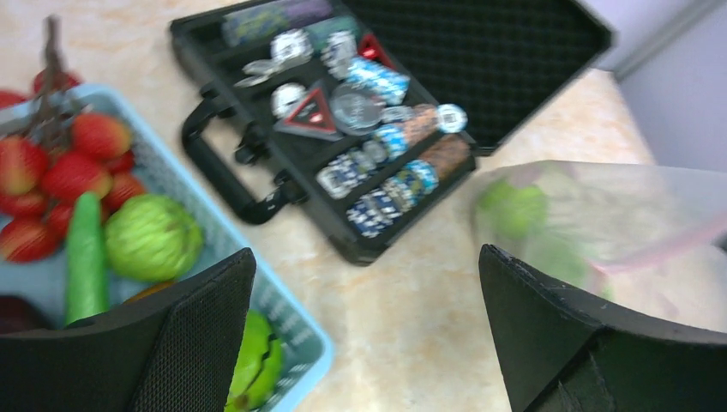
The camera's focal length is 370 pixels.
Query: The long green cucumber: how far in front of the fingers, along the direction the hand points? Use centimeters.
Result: About 4.2 cm
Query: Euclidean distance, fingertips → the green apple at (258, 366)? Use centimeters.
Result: About 16.1 cm
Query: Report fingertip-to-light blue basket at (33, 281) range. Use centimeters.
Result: About 30.7 cm
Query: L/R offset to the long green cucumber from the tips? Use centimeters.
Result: Left by 19.6 cm
